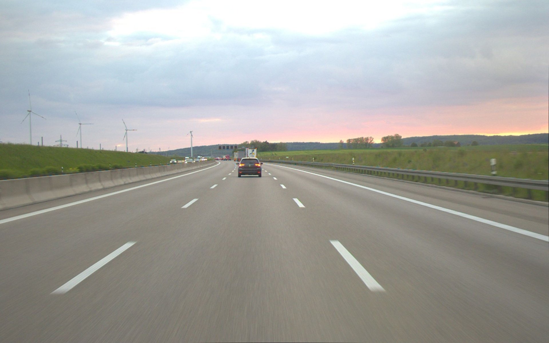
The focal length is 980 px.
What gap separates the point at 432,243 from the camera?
16.5m

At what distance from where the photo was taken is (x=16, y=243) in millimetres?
16362

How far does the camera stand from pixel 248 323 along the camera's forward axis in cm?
868

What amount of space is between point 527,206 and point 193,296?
63.1 ft

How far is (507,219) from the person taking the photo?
74.0ft

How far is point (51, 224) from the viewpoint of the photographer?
20.8 meters

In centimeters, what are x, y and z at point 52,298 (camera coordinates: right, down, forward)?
(-231, 136, 1029)

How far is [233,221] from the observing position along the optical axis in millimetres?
21607

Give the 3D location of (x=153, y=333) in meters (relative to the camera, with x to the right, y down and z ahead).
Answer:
(-1.01, 1.40, 8.31)

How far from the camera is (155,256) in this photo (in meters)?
14.4

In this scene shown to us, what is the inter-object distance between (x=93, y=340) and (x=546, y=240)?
10904 millimetres

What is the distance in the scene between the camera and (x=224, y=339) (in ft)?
26.2

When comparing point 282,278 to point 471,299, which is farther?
point 282,278

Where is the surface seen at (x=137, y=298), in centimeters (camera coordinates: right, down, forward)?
(-142, 135, 1023)

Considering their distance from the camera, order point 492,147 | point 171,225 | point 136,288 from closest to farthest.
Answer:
point 136,288 → point 171,225 → point 492,147

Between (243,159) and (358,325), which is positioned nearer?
(358,325)

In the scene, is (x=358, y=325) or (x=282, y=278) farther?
(x=282, y=278)

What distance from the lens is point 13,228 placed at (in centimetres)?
1952

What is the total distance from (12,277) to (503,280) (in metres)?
5.94

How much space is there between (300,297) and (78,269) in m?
3.70

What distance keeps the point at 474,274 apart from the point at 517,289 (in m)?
1.28

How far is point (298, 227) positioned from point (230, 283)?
871 cm

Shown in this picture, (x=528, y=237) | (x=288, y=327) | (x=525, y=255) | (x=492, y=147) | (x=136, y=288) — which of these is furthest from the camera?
(x=492, y=147)
